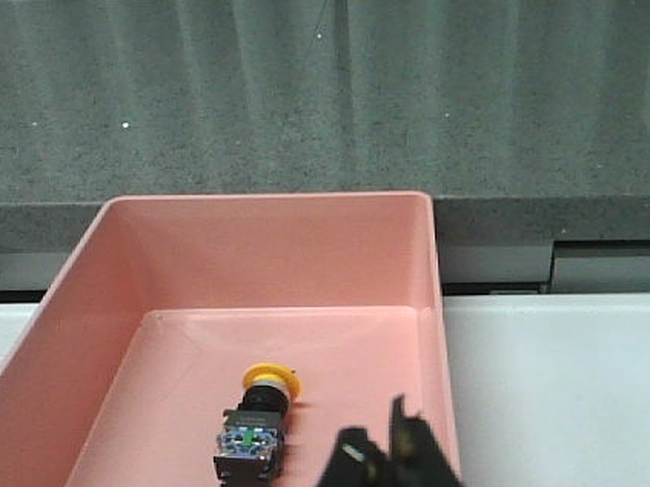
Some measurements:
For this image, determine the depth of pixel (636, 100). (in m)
0.713 metres

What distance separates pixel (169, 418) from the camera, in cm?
51.2 centimetres

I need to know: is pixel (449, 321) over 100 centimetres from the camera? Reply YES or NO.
NO

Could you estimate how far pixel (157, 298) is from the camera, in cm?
61.2 centimetres

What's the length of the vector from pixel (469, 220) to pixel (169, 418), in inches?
10.4 inches

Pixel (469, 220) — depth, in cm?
58.0 centimetres

